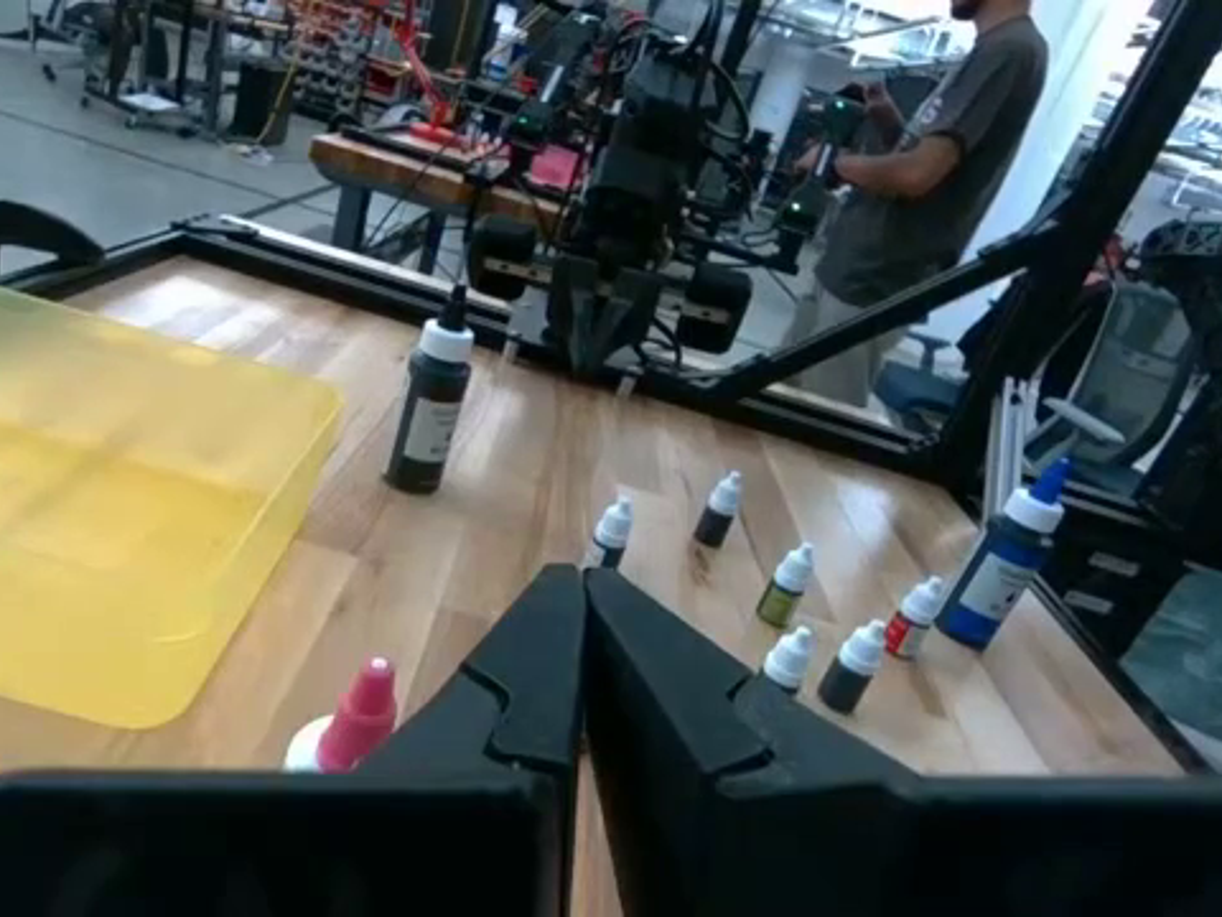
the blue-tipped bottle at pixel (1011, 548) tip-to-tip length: 0.121 meters.
